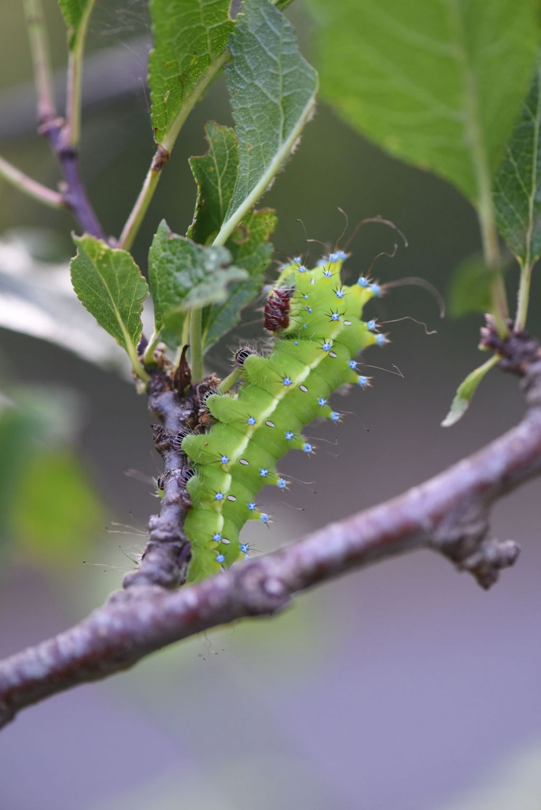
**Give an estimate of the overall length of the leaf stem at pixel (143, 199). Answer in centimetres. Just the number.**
1.8

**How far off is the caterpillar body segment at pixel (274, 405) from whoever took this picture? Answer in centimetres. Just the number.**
21.4

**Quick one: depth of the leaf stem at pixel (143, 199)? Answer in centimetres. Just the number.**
19.2

